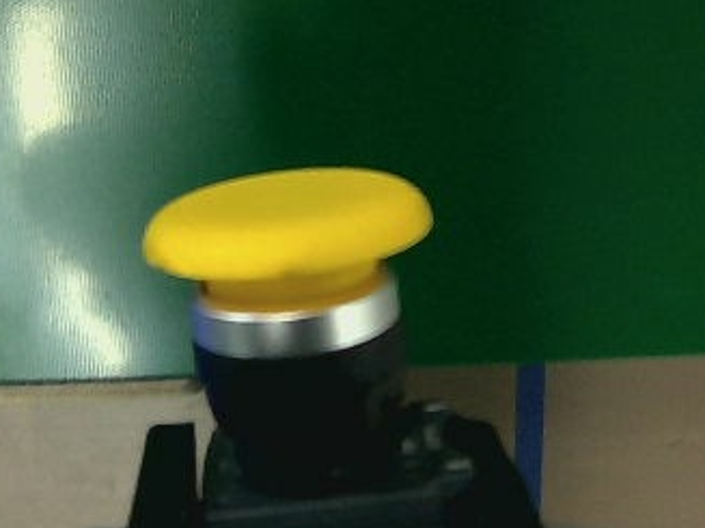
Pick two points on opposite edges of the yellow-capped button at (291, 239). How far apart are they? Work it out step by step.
True span ≈ 4.2 cm
Endpoints: (145, 246), (425, 233)
Span in the image = sqrt((425 - 145)^2 + (246 - 233)^2) = 280 px
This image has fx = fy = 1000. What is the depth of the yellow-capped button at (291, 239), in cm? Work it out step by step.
Distance from the camera = focal length * true span / span in the image = 1000 * 4.2 / 280 = 15.0 cm
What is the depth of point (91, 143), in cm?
26.8
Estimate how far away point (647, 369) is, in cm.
35.3
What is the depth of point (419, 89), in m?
0.263
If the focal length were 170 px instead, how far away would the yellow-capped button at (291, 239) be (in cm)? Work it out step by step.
Distance from the camera = focal length * true span / span in the image = 170 * 4.2 / 280 = 2.5 cm
